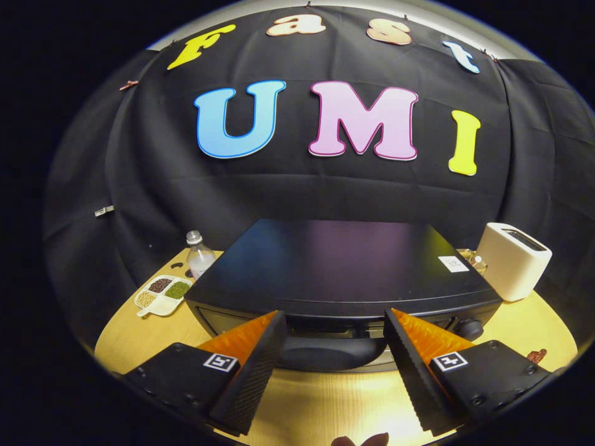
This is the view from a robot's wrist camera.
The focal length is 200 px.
At what distance from the camera does point <205, 111> appear in cm? Tell me briefly. Answer: 58.1 cm.
what depth is the toaster oven near <338, 266> at
Report lengths in cm. Tell me briefly. Answer: Estimated at 20.8 cm.
From this vantage point, how far off is point <208, 255> in cm? Tell me briefly. Answer: 35.0 cm.
Out of the round knob near <471, 328> and the small white sticker near <453, 264>, which is closer in? Tell me briefly. Answer: The nearer one is the round knob.
Now find how far the small white sticker near <453, 264> is from the round knob near <471, 328>. Report lengths in cm. Tell me briefly. Answer: Around 9.3 cm.
